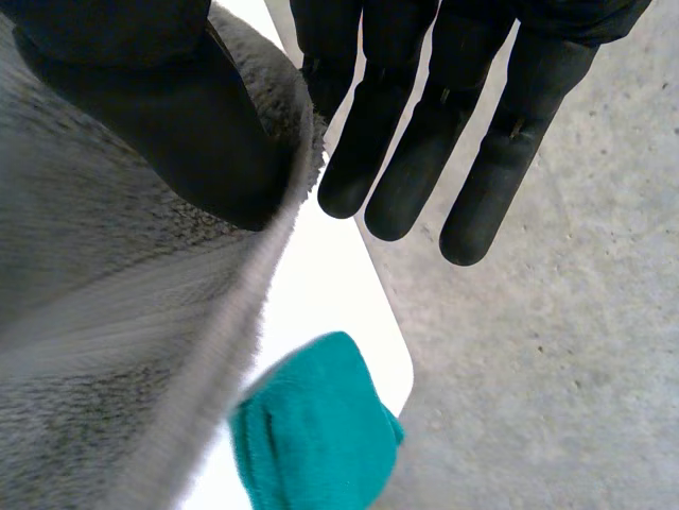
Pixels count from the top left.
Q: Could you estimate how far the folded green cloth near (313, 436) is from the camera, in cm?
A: Approximately 35.1 centimeters.
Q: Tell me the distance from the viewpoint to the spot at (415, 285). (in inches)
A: The depth is 27.6 inches.
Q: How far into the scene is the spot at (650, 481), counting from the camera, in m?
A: The camera is 0.621 meters from the spot at (650, 481).
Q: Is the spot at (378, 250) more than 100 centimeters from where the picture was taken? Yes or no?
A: no
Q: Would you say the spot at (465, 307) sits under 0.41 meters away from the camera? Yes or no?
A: no
